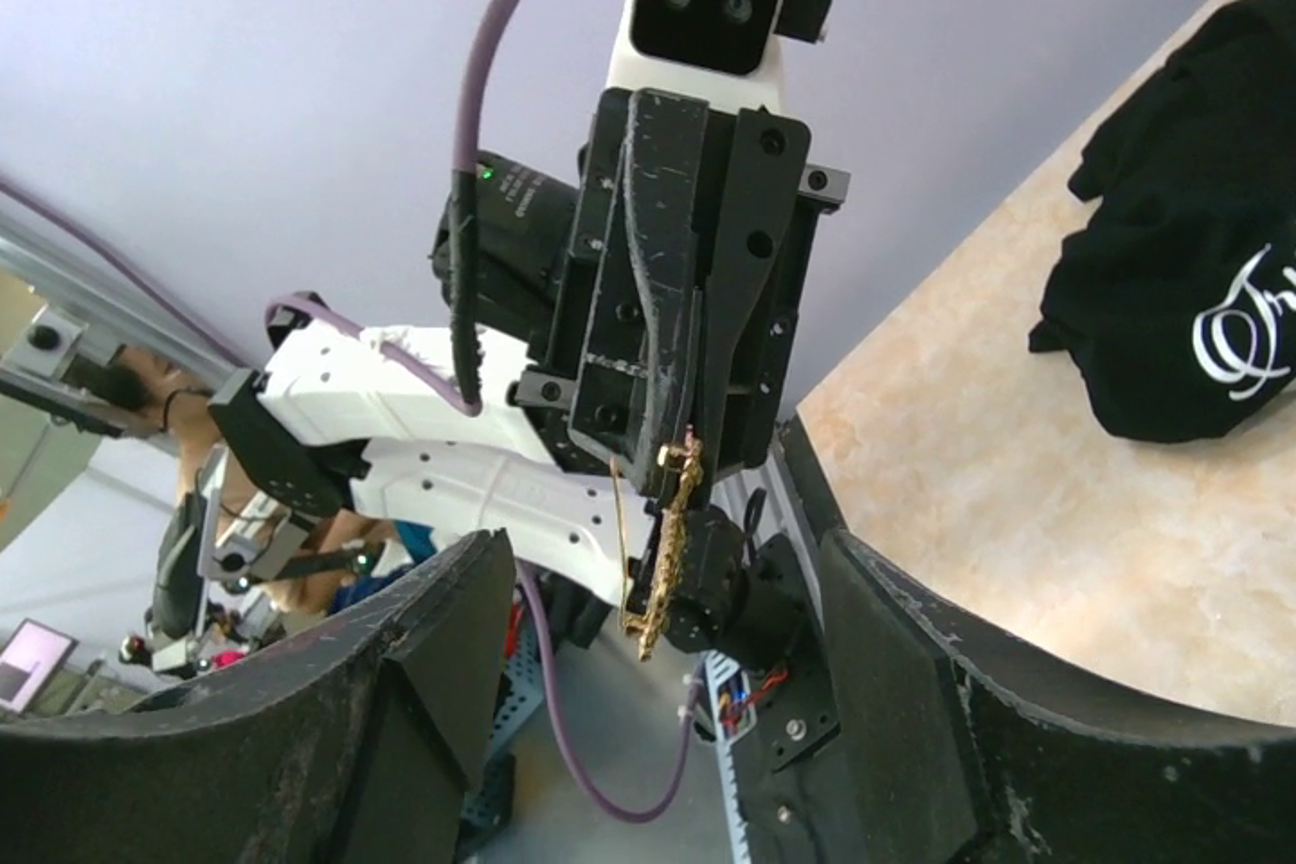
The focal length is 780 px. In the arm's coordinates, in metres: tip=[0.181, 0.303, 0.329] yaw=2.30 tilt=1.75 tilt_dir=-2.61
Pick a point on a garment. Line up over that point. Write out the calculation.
Garment: pixel (1260, 171)
Spot straight below the gripper: (668, 550)
Error right in the picture ≈ 0.204 m
Error up in the picture ≈ 0.305 m
Picture right, in the arm's axes = (cos(yaw), sin(yaw)) = (cos(2.30), sin(2.30)) = (-0.666, 0.746)
Picture up, in the arm's axes = (-sin(yaw), cos(yaw)) = (-0.746, -0.666)
Move = error right * picture right + error up * picture up = 0.204 * (-0.666, 0.746) + 0.305 * (-0.746, -0.666) = (-0.363, -0.051) m
Target = tip + move = (0.181, 0.303) + (-0.363, -0.051) = (-0.182, 0.252) m
Length of the move = sqrt((-0.363)^2 + (-0.051)^2) = 0.367 m
Lined up already (within 0.02 m)? 0.367 >= 0.02, so no
